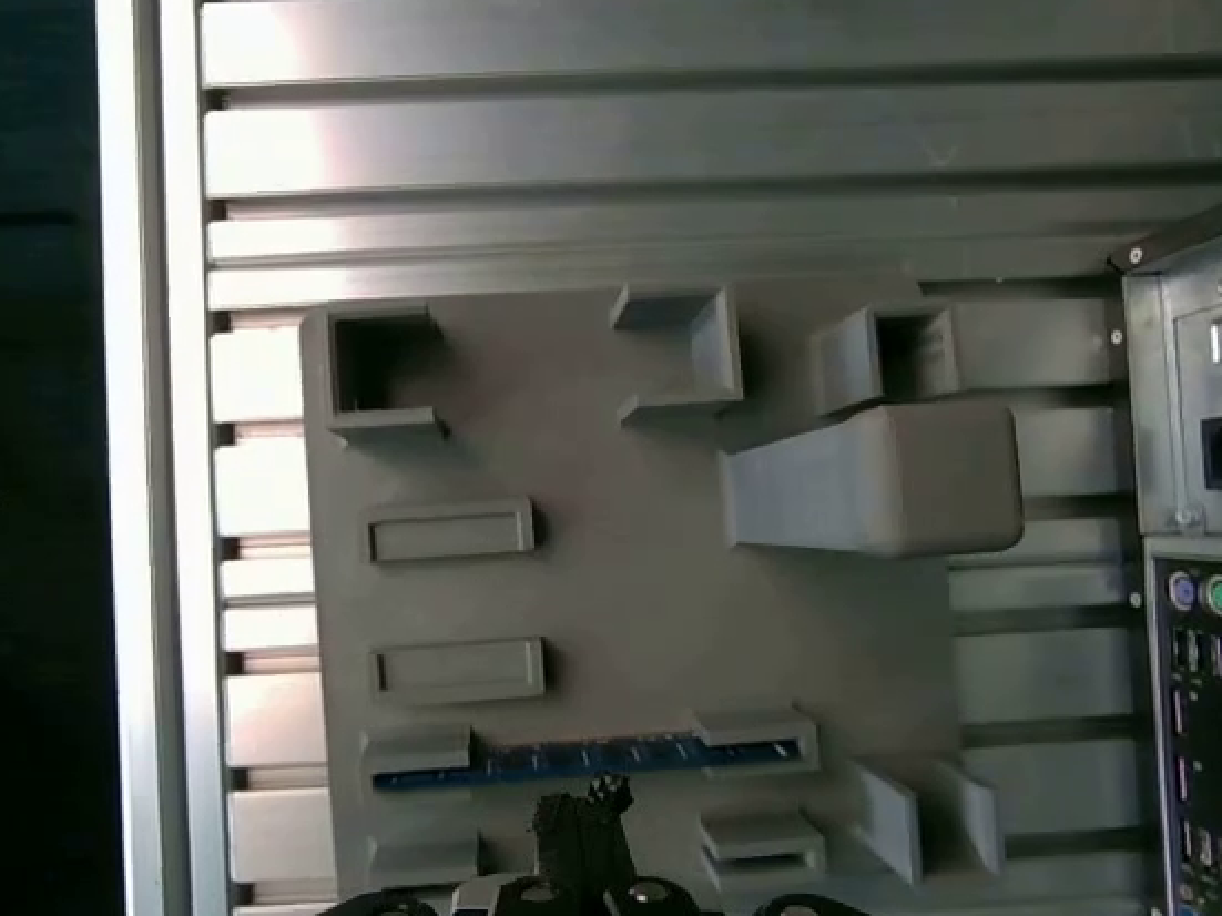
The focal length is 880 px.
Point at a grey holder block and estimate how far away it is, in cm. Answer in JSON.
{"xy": [919, 477], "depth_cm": 16.3}
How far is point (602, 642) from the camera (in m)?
0.30
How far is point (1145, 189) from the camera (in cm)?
31.7
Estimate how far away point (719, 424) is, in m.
0.30
